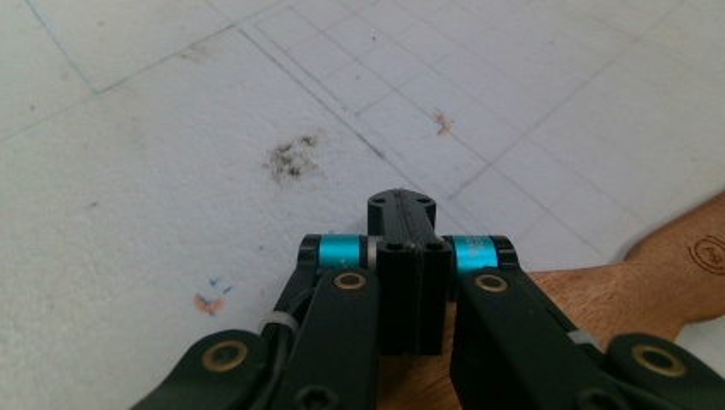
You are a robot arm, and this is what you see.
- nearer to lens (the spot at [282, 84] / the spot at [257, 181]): spot at [257, 181]
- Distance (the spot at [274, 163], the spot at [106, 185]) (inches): 2
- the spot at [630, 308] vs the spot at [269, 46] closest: spot at [630, 308]
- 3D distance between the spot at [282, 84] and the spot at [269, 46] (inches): 1
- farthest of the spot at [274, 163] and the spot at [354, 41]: spot at [354, 41]
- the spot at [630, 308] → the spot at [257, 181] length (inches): 4
